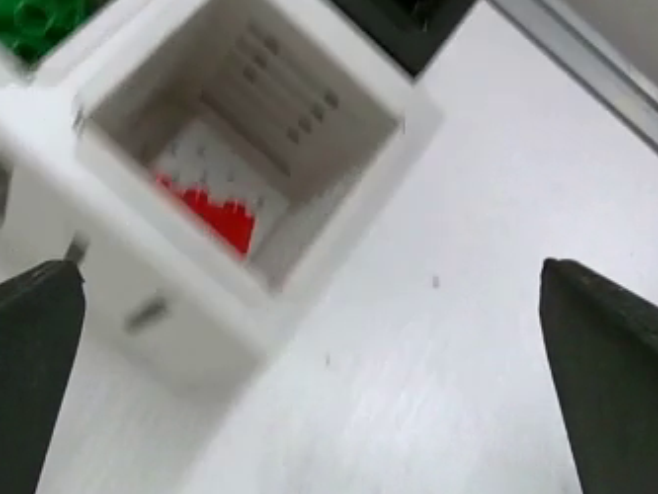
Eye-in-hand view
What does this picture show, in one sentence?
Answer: It shows a blurry view from above of an open white container on a white surface, between two dark gripper fingers.
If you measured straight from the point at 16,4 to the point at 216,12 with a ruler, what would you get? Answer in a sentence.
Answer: It's about 0.075m.
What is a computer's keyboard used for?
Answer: A keyboard is used to type text and enter commands into a computer.
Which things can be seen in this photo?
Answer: A white box with a red and white item inside, part of a green studded object, a black object at the top, dark gripper fingers and a white surface.
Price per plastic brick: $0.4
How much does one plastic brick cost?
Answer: $0.4 per brick
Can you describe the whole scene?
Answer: An open white box sits on a shiny white surface, with something red and white inside it. A green studded object is partly visible in the top left corner, and a black object is at the top edge. Two dark gripper fingers reach in from the left and right sides, and the image is somewhat blurry.
